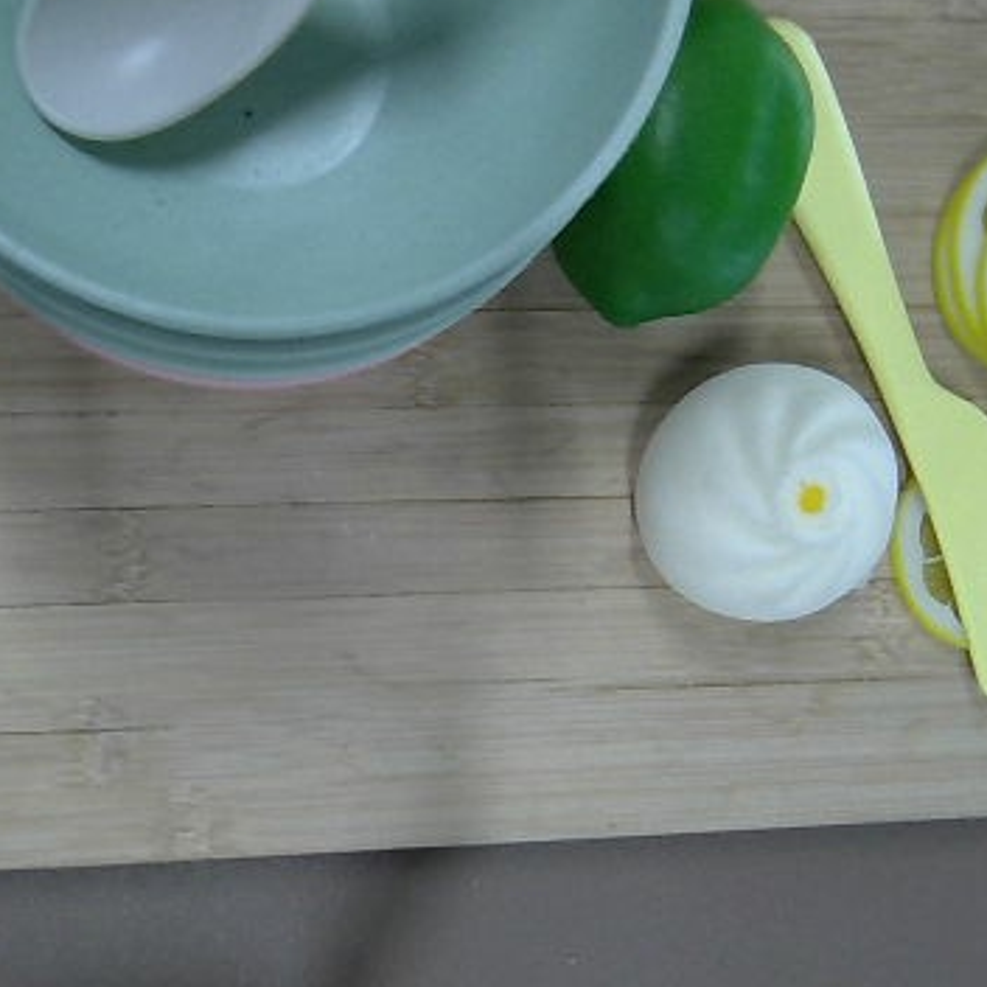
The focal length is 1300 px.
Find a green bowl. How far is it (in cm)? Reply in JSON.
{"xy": [452, 102], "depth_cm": 24.0}
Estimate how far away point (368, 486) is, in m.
0.31
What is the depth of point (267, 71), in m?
0.24
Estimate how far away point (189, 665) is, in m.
0.31
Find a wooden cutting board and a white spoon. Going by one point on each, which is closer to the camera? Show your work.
Wooden cutting board: pixel (141, 621), depth ≈ 31.0 cm
White spoon: pixel (135, 40), depth ≈ 23.1 cm
Depths: 23.1 < 31.0
Closer: white spoon
